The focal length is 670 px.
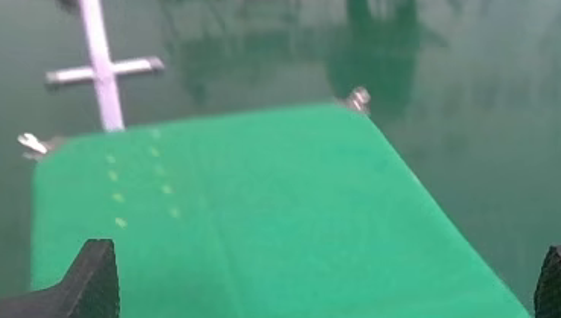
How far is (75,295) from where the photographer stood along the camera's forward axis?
121 millimetres

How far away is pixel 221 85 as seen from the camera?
2.84m

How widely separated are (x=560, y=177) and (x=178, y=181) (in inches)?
58.41

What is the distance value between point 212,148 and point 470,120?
151.6 centimetres

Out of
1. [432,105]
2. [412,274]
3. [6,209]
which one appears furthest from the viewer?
[432,105]

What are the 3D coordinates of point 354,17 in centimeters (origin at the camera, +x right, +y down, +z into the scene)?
(36.7, -68.8, 334.0)

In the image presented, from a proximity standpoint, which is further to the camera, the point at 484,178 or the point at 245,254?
the point at 484,178

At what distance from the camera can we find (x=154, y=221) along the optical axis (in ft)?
3.40

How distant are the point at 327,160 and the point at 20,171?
1.37 m

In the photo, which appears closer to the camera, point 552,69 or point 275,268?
point 275,268

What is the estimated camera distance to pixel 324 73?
286.7 cm

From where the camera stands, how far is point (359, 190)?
1.05 m

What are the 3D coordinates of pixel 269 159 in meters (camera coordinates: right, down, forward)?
(-0.018, 0.002, 1.158)

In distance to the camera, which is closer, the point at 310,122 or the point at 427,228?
the point at 427,228

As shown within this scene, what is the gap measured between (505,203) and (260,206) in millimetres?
1244

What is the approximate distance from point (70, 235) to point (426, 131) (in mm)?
1653

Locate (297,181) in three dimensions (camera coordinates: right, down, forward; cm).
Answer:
(2.8, 3.9, 109.2)

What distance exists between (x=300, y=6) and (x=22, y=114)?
1.61m

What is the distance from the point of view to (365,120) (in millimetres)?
1234

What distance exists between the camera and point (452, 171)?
2.22m

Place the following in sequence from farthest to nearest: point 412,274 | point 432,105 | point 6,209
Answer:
point 432,105 > point 6,209 > point 412,274

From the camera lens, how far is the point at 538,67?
277.3 centimetres

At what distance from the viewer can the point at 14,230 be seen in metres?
1.89
